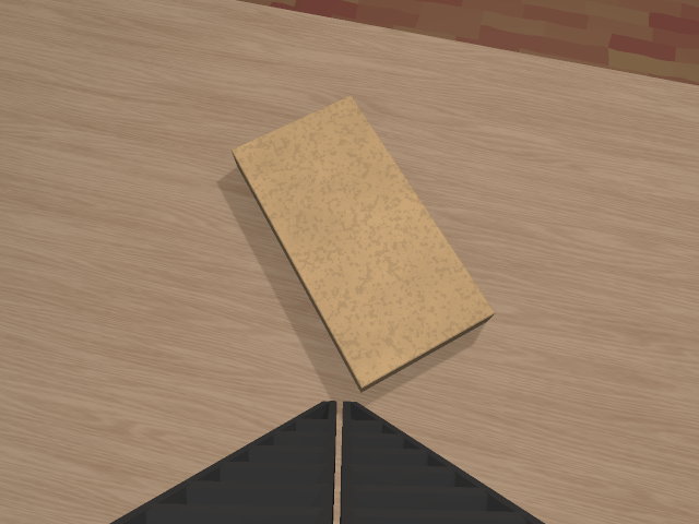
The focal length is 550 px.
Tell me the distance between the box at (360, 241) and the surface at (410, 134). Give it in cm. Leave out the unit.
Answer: 12.8
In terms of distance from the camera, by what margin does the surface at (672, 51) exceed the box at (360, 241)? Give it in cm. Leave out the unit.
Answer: 85.1
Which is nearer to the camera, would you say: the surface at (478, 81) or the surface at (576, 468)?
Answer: surface at (576, 468)
